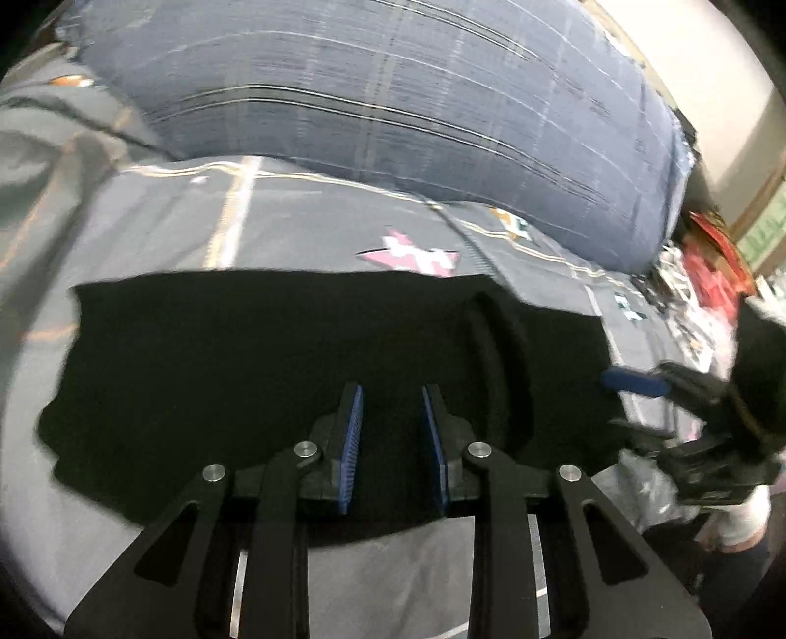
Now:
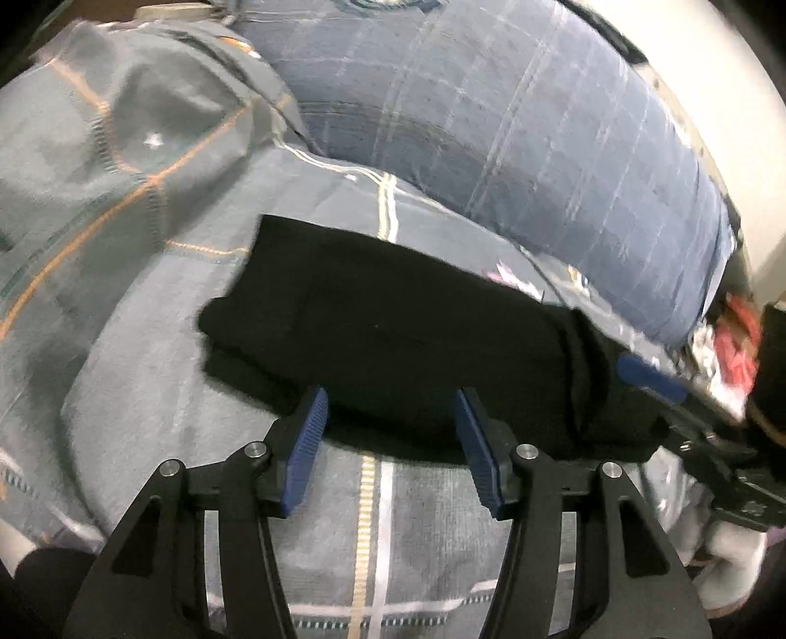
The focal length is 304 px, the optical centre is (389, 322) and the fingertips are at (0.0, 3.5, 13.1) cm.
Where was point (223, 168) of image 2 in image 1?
[59, 229]
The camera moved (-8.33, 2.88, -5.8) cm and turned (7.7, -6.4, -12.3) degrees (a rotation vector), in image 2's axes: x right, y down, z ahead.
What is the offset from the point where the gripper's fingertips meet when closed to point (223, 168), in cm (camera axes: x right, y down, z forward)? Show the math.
In image 1: (59, 229)
Lens distortion: too large to triangulate
Depth by eye ≈ 21.8 cm
Right of the camera ≈ -14.9 cm
Down from the camera ≈ -13.9 cm
Offset = (right, down, depth) - fingertips = (-14.9, -13.9, 21.8) - (0.0, 3.5, 13.1) = (-14.9, -17.4, 8.7) cm
Is that point where the fingertips would close? no
